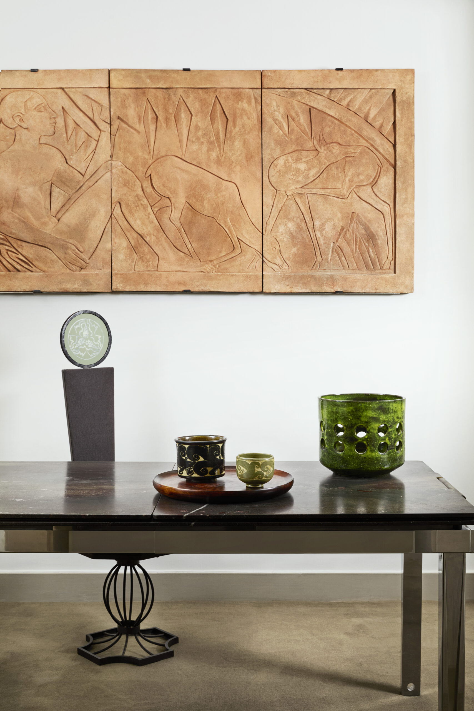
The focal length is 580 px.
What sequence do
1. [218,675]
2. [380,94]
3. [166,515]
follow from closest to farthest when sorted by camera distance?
[166,515], [218,675], [380,94]

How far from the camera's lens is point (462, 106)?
249cm

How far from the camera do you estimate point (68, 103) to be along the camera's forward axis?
97.4 inches

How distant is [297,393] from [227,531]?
1.30 m

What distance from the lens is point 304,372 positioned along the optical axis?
2.56 meters

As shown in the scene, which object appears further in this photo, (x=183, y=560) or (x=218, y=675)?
(x=183, y=560)

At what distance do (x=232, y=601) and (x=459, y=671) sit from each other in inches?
55.0

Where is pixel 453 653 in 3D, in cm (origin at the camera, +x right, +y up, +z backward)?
(50, -69, -133)

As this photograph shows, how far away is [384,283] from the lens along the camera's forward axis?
248 centimetres

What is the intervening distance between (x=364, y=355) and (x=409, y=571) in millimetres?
997

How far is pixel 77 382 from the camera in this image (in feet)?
6.90

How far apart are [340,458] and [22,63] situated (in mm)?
2160

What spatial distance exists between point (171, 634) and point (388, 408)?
52.8 inches

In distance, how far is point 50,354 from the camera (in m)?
2.56

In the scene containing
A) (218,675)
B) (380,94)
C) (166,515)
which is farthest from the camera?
(380,94)

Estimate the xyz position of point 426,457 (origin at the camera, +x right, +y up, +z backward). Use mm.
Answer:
(845, -455, -2576)

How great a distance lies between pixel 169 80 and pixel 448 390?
5.94 ft

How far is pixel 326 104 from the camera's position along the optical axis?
2.46 meters

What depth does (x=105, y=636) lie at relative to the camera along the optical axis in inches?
90.0

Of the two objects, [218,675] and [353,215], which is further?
[353,215]

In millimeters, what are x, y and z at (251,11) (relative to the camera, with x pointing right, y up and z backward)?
(61, 1483, -2484)

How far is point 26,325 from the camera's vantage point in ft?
8.38

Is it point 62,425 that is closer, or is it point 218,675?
point 218,675
